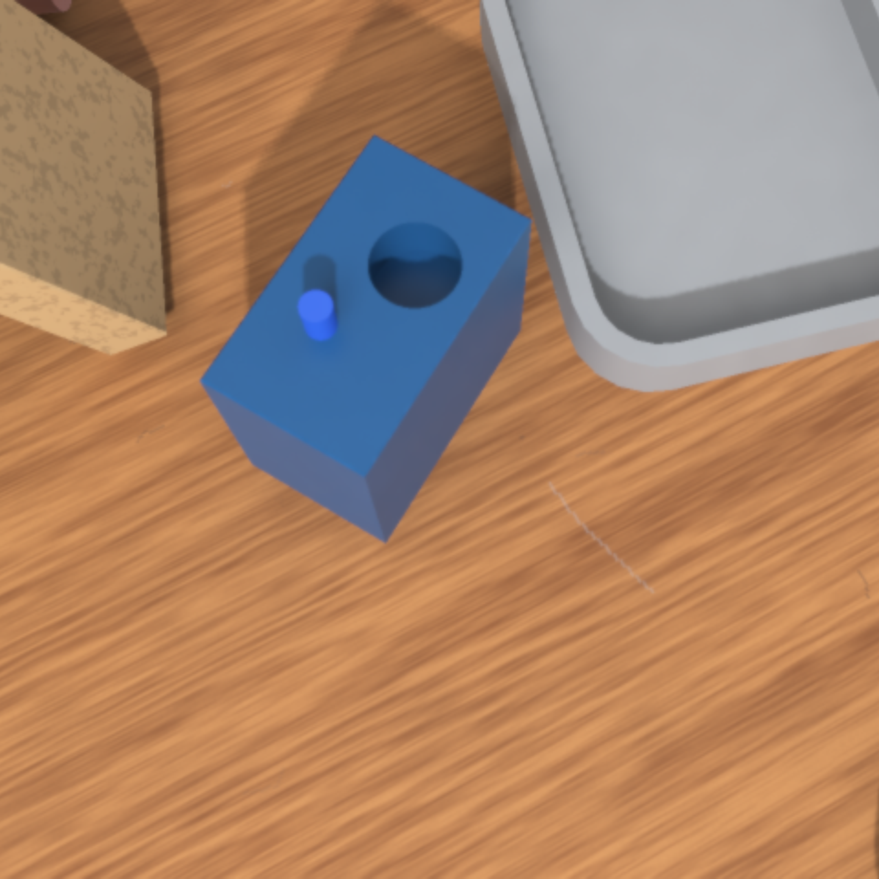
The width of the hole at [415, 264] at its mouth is 1.9 centimeters.
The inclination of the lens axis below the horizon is 73°.
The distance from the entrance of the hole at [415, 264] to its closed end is 1.3 centimeters.
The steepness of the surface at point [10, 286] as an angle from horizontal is 90°.
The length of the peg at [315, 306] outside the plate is 0.9 centimeters.
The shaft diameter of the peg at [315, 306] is 0.7 centimeters.
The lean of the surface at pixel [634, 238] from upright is 90°.
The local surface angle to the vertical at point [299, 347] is 90°.
